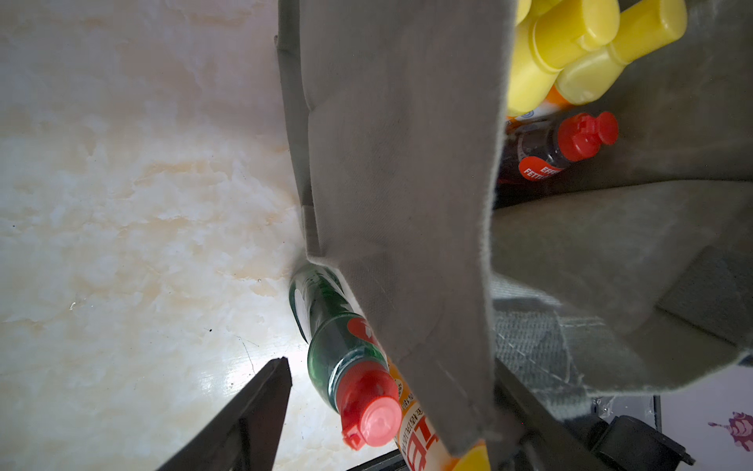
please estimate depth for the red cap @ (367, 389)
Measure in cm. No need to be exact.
~12 cm
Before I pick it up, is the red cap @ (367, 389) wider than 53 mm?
nope
